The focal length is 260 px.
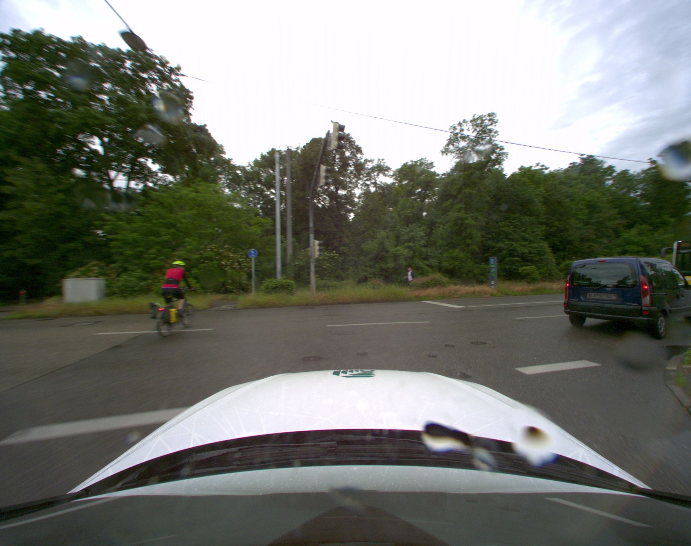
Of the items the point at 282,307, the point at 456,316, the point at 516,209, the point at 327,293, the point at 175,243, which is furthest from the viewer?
the point at 516,209

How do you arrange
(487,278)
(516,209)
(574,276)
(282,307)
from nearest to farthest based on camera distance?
(574,276) → (282,307) → (487,278) → (516,209)

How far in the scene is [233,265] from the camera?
1731 centimetres

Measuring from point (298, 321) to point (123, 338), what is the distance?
4222 millimetres

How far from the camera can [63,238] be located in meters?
16.0

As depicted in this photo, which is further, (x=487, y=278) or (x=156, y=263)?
(x=487, y=278)

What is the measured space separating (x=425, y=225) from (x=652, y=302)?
23675 mm

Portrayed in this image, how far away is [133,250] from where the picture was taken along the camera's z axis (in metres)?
15.8

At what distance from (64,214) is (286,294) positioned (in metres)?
16.0

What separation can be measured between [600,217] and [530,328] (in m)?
29.1

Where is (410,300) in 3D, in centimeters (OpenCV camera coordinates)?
(313, 150, 1355)

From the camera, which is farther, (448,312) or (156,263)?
(156,263)

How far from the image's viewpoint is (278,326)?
725 cm

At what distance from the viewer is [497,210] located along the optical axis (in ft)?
80.2

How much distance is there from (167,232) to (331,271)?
11411 mm

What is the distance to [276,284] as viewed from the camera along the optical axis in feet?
42.4

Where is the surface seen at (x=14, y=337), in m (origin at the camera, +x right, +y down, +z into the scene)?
(-8.60, 1.66, 6.62)

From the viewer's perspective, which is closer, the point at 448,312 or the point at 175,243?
the point at 448,312

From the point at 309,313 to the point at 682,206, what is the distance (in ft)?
176

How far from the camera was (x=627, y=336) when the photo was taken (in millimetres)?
5794

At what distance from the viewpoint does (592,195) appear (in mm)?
30277

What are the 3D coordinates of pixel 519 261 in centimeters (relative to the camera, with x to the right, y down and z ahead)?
(1532, -92, 2346)

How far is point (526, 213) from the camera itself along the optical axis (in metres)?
25.7
